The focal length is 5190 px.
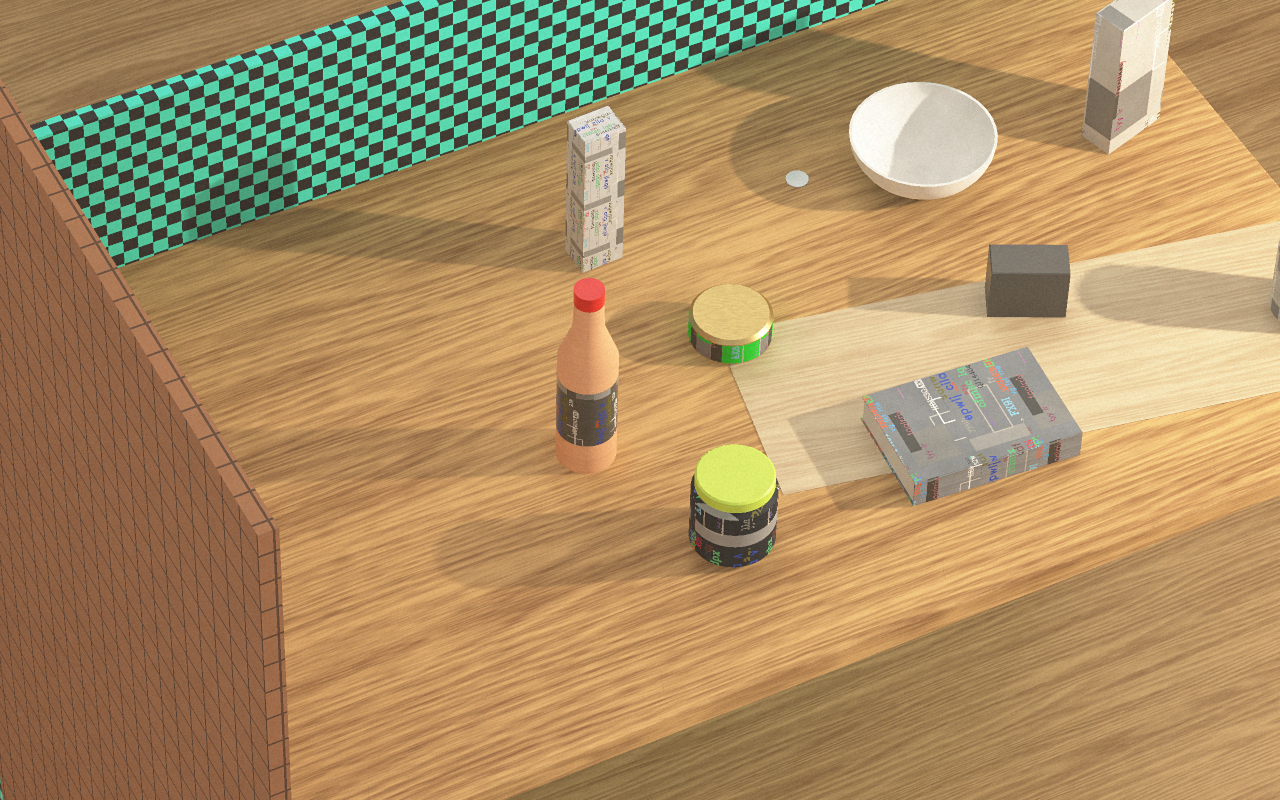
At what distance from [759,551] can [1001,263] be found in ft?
1.404

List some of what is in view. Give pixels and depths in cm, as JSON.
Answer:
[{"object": "bottle", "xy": [587, 385], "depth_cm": 499.4}, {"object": "jar", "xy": [733, 506], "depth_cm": 494.3}]

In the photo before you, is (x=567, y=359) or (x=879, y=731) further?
(x=879, y=731)

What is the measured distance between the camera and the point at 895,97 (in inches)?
212.50

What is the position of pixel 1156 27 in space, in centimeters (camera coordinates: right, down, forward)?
(53.0, -38.2, 532.1)

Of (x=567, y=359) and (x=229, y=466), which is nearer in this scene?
(x=229, y=466)

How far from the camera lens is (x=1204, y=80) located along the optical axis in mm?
6842

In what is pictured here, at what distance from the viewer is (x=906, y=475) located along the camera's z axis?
16.625 feet

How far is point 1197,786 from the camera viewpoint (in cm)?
604.2

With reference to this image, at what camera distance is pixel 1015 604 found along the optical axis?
245.02 inches

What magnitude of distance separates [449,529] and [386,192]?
0.465 m

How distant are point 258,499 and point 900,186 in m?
1.106

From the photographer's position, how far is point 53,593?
204.05 inches

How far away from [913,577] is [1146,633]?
124.3 cm

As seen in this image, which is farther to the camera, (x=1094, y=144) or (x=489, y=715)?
(x=1094, y=144)

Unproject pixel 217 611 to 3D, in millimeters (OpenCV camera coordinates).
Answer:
(-375, 188, 4601)

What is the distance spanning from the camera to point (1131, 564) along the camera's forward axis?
20.572 ft

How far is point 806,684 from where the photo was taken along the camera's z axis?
6133mm
